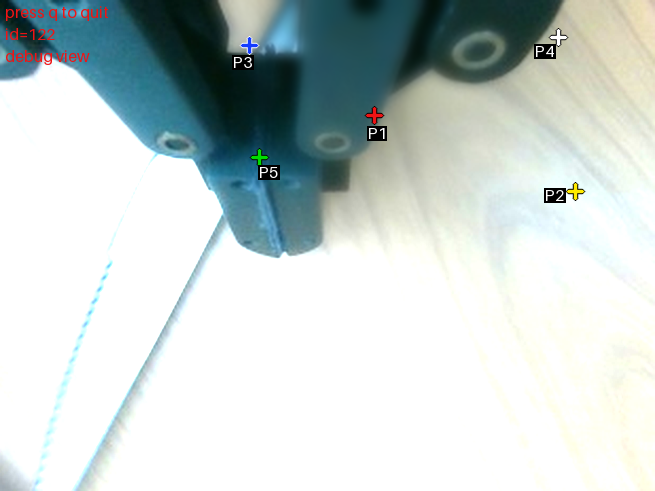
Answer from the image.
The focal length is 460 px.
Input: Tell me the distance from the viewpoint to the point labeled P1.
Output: Roughly 0.063 m from the viewpoint.
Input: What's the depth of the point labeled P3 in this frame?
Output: Maybe 0.098 m.
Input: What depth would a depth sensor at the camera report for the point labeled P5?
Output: About 0.074 m.
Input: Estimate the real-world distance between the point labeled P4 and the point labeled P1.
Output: roughly 0.077 m
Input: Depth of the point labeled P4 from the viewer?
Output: Roughly 0.111 m.
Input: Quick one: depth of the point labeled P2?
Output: Maybe 0.114 m.
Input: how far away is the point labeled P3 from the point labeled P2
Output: Estimated: 0.085 m.
